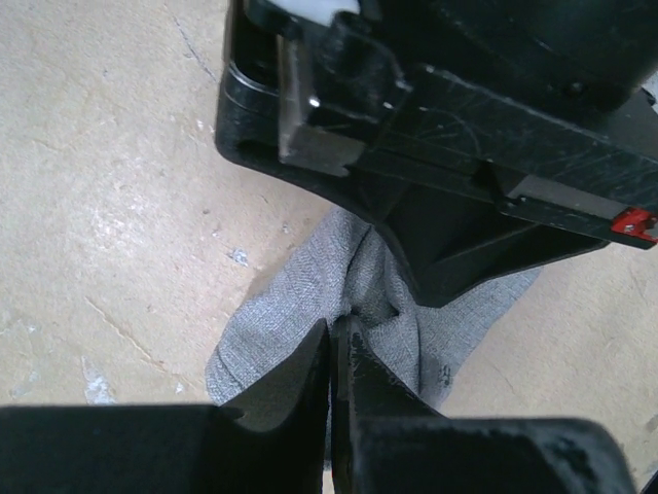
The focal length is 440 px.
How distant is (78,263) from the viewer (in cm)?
18.5

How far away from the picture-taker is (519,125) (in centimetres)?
6.1

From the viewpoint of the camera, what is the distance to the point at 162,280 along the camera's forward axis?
18.6 cm

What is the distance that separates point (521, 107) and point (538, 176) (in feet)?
0.066

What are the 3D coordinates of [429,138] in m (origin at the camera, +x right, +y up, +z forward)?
(0.014, 0.015, 0.062)

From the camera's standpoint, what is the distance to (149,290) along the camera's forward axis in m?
0.187

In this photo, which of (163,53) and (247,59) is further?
(163,53)

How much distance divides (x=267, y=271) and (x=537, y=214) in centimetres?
12.2

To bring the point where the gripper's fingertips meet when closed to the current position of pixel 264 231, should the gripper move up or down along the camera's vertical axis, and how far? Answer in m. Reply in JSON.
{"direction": "up", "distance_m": 0.033}

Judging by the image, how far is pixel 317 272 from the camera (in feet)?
0.512

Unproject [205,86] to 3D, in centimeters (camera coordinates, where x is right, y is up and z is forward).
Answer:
(-4.7, 6.1, 17.1)

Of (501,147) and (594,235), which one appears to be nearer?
(501,147)

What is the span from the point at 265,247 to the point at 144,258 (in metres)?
0.049

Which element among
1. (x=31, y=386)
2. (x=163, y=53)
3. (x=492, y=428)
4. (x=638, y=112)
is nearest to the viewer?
(x=492, y=428)

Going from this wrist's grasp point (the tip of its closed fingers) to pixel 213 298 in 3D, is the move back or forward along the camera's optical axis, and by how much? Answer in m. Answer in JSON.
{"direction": "forward", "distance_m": 0.039}

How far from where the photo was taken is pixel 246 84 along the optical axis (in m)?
0.066

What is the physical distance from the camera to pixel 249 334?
0.524 feet

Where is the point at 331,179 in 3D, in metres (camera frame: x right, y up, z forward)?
(0.001, 0.013, 0.088)

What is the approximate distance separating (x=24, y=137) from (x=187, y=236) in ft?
0.229

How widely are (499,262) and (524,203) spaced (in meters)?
0.063

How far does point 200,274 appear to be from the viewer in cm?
18.5

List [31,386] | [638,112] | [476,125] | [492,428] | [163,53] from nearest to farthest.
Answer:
1. [492,428]
2. [476,125]
3. [638,112]
4. [163,53]
5. [31,386]

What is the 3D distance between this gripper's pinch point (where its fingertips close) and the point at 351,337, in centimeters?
2.4

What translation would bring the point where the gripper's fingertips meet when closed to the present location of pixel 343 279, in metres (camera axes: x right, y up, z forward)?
(0.002, 0.015, 0.008)

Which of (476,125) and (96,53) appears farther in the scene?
(96,53)

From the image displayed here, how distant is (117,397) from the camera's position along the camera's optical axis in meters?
0.196
